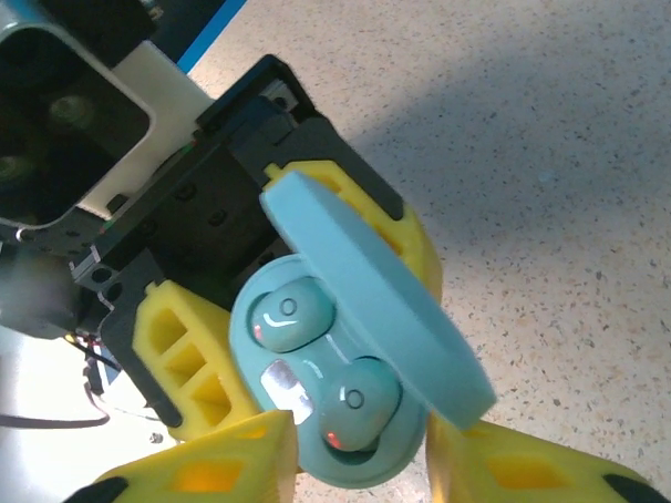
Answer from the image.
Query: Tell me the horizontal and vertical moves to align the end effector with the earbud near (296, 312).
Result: Left by 0.015 meters; up by 0.020 meters.
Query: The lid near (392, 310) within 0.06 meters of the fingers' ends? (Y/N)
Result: Y.
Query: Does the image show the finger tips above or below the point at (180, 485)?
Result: Above.
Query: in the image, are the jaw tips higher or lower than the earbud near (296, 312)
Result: Lower.
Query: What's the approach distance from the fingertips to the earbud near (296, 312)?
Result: Roughly 0.016 meters.
